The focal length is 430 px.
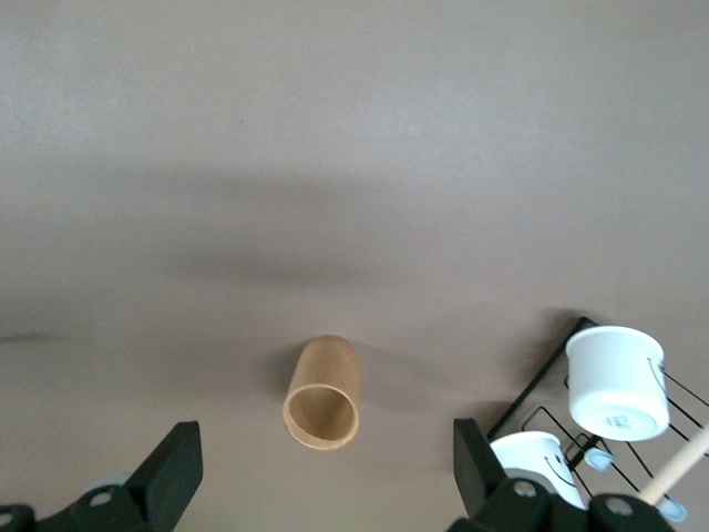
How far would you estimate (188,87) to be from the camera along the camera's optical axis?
0.486m

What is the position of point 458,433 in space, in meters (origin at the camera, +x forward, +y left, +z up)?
(0.138, -0.033, -0.054)

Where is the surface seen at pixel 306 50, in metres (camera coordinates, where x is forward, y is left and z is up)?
(0.474, 0.057, 0.241)

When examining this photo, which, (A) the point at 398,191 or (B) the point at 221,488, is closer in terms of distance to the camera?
(A) the point at 398,191

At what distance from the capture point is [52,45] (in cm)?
47.7

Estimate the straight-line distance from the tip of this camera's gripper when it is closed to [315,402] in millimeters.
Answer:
364

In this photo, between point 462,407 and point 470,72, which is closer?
point 470,72

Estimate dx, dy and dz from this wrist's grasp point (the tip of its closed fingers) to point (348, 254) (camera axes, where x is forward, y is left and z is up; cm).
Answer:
(37.0, 0.0, 7.6)

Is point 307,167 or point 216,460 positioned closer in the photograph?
point 307,167

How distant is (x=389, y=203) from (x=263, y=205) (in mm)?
153

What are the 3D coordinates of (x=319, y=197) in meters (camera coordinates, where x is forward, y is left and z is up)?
(0.517, 0.045, 0.084)

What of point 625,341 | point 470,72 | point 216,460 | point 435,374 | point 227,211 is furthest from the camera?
point 216,460

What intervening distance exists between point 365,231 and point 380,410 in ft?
0.825

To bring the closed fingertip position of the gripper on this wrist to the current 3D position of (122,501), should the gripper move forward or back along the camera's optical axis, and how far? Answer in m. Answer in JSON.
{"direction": "back", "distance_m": 0.062}

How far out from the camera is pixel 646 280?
1.754ft

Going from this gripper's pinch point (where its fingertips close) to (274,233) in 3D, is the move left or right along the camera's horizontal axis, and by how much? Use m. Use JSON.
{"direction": "left", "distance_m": 0.091}

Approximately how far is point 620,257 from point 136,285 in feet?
2.012

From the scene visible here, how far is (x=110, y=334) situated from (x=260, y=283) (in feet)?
0.724

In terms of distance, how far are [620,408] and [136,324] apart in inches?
22.61

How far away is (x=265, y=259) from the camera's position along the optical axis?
1.766ft

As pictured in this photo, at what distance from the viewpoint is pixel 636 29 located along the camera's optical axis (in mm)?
461

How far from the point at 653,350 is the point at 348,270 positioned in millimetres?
344

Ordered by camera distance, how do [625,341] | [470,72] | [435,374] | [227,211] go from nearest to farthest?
[625,341] → [470,72] → [227,211] → [435,374]

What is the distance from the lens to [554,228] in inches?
20.49

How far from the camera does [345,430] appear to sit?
1.543 feet

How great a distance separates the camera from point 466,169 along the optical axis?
0.504 m

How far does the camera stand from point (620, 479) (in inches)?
23.91
